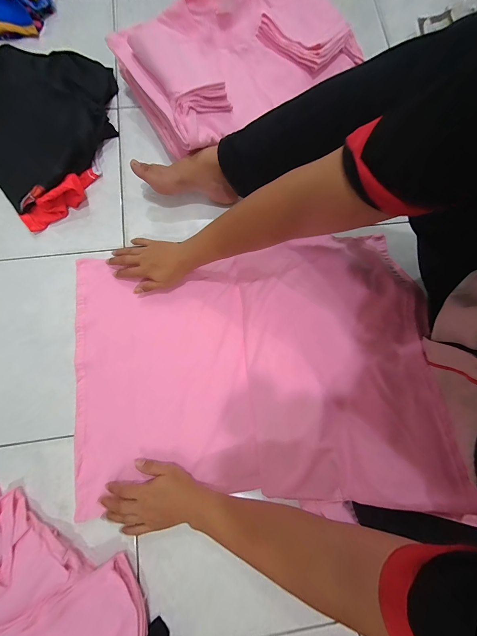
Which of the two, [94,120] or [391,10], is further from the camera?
[391,10]

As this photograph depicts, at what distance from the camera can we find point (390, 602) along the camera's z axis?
8.99 inches

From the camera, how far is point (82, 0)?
71.0 cm

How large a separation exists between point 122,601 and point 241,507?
280mm

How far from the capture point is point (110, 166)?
599mm

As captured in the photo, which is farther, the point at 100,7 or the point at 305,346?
the point at 100,7

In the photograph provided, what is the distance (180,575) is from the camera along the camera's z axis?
0.455 meters

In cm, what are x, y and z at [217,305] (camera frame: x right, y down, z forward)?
(-4.5, -2.8, 53.0)

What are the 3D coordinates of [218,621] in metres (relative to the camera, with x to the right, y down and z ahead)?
(-0.036, 0.572, 0.445)

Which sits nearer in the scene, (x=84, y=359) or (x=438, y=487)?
(x=438, y=487)

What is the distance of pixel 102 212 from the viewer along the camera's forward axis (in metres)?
0.579

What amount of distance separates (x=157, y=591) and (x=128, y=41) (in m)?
1.129

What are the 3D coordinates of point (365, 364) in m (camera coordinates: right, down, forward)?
(0.255, 0.093, 0.460)

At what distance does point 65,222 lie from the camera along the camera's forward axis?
1.872 ft

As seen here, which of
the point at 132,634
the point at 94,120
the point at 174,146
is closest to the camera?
the point at 132,634

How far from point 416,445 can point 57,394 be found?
0.681 meters

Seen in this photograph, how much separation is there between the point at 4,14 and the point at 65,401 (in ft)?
3.394

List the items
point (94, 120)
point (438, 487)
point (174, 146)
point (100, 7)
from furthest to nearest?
1. point (100, 7)
2. point (94, 120)
3. point (174, 146)
4. point (438, 487)

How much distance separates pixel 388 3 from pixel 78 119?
3.520ft

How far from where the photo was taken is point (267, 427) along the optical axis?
18.61 inches

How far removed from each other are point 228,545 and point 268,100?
89.5 centimetres

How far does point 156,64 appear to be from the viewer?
0.513 meters

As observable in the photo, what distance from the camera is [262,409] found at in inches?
19.01
